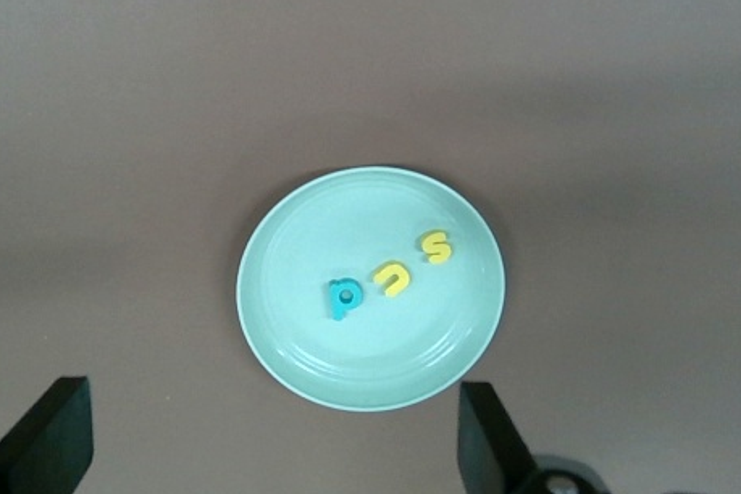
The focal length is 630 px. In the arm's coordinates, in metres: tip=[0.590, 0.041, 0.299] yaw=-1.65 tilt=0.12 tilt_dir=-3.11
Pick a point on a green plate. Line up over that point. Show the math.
Green plate: at (288, 328)
Going straight down, the gripper lands at: (296, 153)
Gap right in the image ≈ -0.010 m
Gap up in the image ≈ -0.137 m
Image right, in the arm's axes = (cos(yaw), sin(yaw)) = (cos(-1.65), sin(-1.65)) = (-0.079, -0.997)
Image up, in the arm's axes = (-sin(yaw), cos(yaw)) = (0.997, -0.079)
Move = gap right · image right + gap up · image up = -0.010 · (-0.079, -0.997) + (-0.137) · (0.997, -0.079) = (-0.136, 0.021) m
Target = tip + move = (0.590, 0.041) + (-0.136, 0.021) = (0.454, 0.062) m
Distance to move = √((-0.136)² + 0.021²) = 0.138 m
Lined up before the move (within 0.02 m)? 0.138 ≥ 0.02, so no
